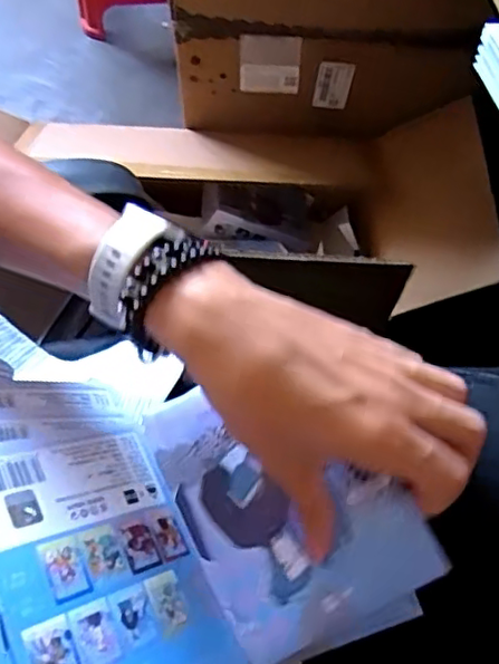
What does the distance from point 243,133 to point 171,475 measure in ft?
2.08

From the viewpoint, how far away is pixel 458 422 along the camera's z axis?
30.8 centimetres

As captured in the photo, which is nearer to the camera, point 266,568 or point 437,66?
point 266,568

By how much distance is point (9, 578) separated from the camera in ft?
0.98

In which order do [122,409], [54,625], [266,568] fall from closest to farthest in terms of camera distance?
[54,625]
[266,568]
[122,409]

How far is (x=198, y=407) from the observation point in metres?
0.39

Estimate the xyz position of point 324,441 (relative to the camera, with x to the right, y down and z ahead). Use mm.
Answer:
(33, 46, 290)

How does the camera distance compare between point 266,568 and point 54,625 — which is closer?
point 54,625

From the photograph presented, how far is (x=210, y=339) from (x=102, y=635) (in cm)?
13.8

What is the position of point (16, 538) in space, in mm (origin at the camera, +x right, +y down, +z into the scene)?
(-103, 90, 309)

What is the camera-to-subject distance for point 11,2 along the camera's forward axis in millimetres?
1626

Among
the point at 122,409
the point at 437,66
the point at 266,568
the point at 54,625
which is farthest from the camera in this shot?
the point at 437,66

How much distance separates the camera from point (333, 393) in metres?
0.29

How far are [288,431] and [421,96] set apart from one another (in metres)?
0.67

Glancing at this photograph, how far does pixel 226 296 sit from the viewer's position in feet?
0.97

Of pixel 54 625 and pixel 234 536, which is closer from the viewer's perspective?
pixel 54 625

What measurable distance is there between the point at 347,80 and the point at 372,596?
682mm

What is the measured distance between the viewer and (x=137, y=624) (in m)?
0.32

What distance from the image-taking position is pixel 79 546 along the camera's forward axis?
323 mm

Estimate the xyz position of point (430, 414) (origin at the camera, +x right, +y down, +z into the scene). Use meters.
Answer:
(0.083, 0.036, 0.303)

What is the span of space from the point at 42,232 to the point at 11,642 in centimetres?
17.6

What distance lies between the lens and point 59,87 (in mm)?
1528

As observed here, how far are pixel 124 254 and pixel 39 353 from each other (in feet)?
0.66
